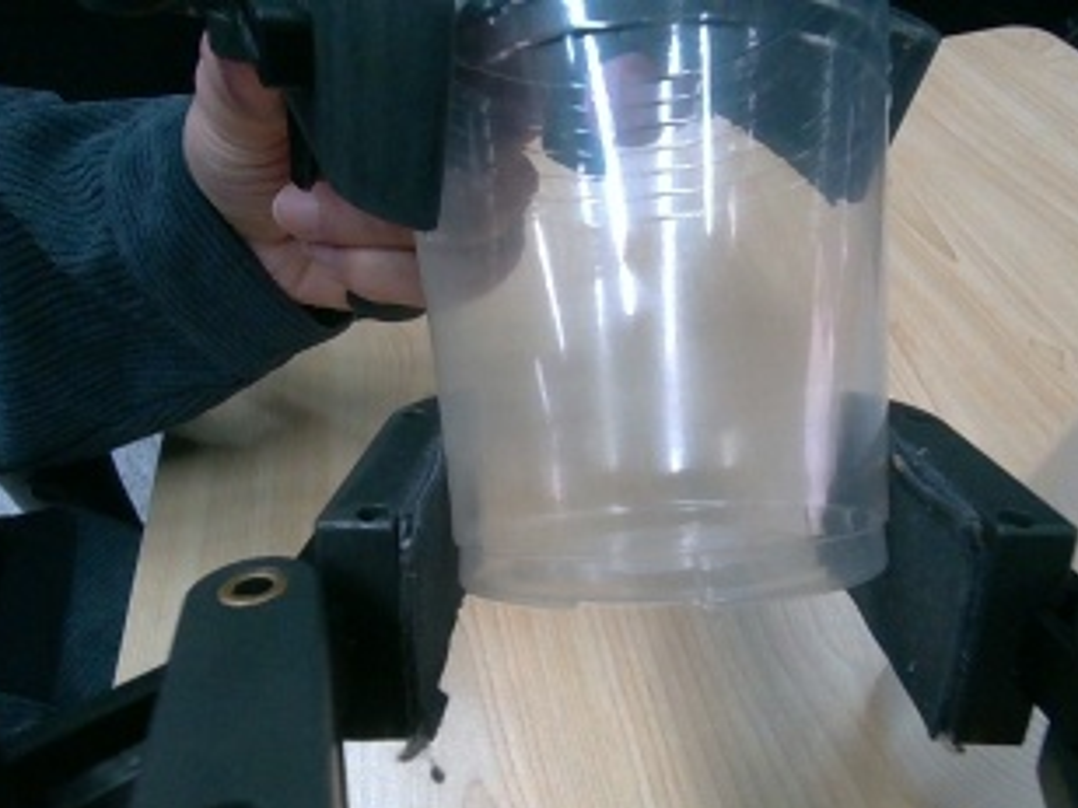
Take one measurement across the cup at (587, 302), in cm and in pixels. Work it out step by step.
Actual size ≈ 5.1 cm
Opposite edges: (428, 302), (883, 302)
Size in pixels = 883 - 428 = 455 px
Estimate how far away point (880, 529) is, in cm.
8.4
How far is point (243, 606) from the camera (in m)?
0.066
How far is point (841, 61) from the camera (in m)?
0.075
